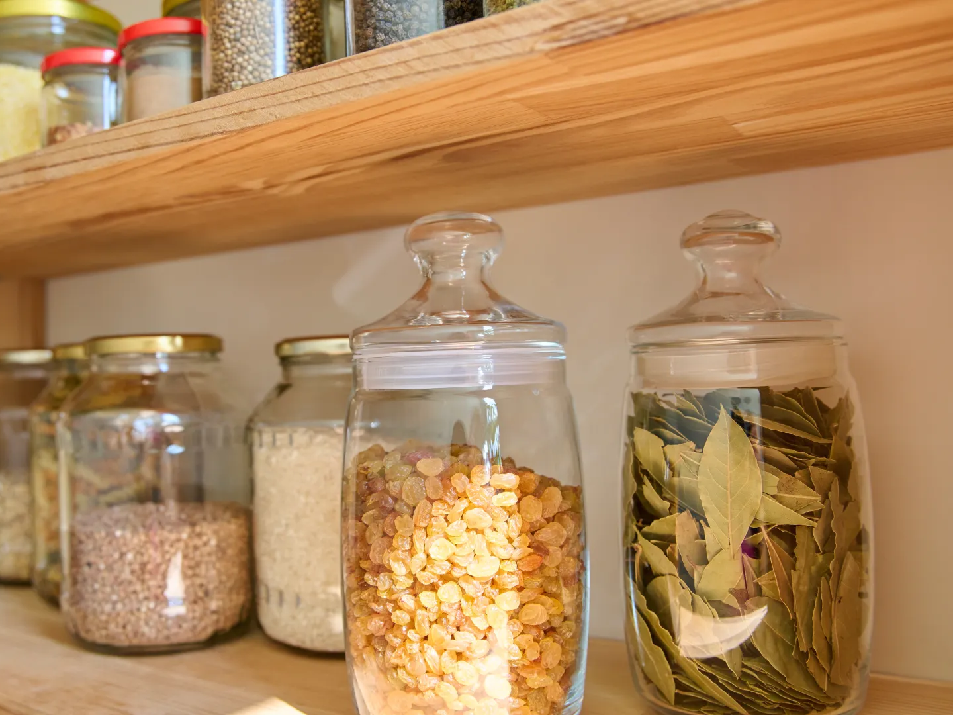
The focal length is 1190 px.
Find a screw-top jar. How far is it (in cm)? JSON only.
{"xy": [301, 494], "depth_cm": 67.2}
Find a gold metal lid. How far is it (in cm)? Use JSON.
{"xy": [153, 343], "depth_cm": 70.9}
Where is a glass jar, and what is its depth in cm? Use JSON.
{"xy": [153, 498], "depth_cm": 71.3}
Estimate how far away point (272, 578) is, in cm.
68.8
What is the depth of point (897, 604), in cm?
60.9
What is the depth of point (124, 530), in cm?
69.7
